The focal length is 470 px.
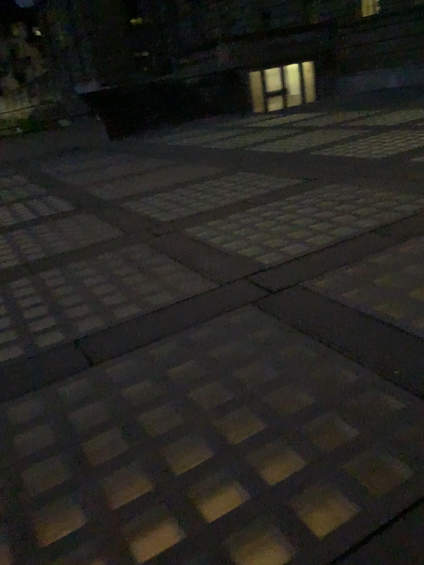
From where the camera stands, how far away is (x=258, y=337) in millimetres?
2775

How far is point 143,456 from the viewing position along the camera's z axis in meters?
2.01

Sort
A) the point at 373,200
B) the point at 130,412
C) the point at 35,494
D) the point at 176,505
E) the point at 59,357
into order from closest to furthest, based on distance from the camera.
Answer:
the point at 176,505 < the point at 35,494 < the point at 130,412 < the point at 59,357 < the point at 373,200

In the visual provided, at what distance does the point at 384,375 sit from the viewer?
2.25 metres

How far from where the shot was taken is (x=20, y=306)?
3.65 metres

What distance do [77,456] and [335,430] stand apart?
3.69 feet

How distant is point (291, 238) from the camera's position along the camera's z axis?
426cm

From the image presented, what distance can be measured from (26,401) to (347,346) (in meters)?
1.73

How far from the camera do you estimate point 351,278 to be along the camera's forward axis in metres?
3.30

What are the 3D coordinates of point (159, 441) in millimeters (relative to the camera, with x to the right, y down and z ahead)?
(-230, 730, 2078)

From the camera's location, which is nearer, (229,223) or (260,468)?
(260,468)

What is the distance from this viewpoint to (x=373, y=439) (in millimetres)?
1894

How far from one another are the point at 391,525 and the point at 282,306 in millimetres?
1674

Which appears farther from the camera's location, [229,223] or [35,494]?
[229,223]

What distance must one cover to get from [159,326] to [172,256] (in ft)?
4.28

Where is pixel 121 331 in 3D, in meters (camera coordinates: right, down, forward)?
(-0.59, 0.36, 3.08)

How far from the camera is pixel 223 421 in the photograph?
2.13 meters

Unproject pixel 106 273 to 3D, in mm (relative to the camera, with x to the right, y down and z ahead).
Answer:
(-913, -23, 4090)

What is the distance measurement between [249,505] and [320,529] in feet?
0.85

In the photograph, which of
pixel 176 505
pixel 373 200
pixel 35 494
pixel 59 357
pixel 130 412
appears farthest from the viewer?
pixel 373 200

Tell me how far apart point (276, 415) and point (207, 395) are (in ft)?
1.21

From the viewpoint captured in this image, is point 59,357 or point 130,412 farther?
point 59,357

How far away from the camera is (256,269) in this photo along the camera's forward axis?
3697 mm
